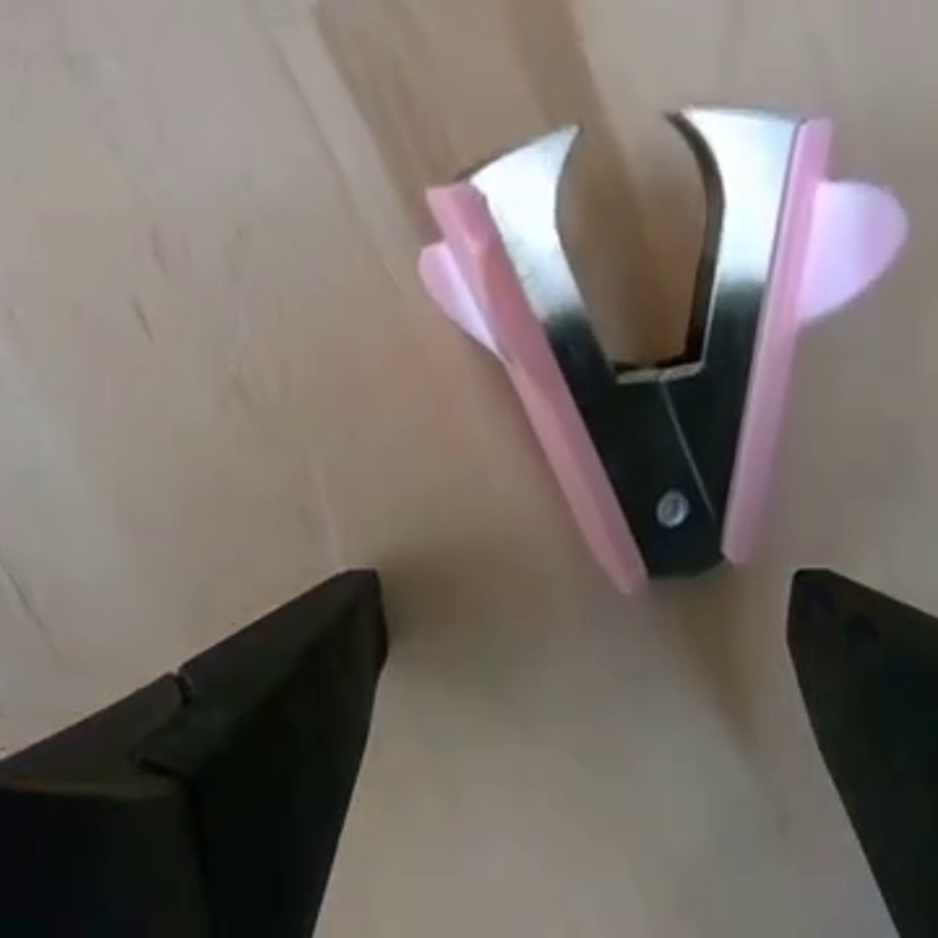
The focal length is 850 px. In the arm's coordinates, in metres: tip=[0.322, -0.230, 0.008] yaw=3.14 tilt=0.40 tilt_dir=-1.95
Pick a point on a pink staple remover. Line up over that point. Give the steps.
Pink staple remover: pixel (657, 431)
Going straight down, the gripper lands at: (586, 622)
Offset right in the picture ≈ 0.004 m
Offset up in the picture ≈ 0.024 m
Picture right, in the arm's axes = (cos(yaw), sin(yaw)) = (cos(3.14), sin(3.14)) = (-1.000, 0.002)
Picture up, in the arm's axes = (-sin(yaw), cos(yaw)) = (-0.002, -1.000)
Move = offset right · picture right + offset up · picture up = 0.004 · (-1.000, 0.002) + 0.024 · (-0.002, -1.000) = (-0.004, -0.024) m
New position = tip + move = (0.322, -0.230) + (-0.004, -0.024) = (0.318, -0.254) m
Length of the move = √((-0.004)² + (-0.024)²) = 0.024 m
Lined up before the move (within 0.02 m)? 0.024 ≥ 0.02, so no
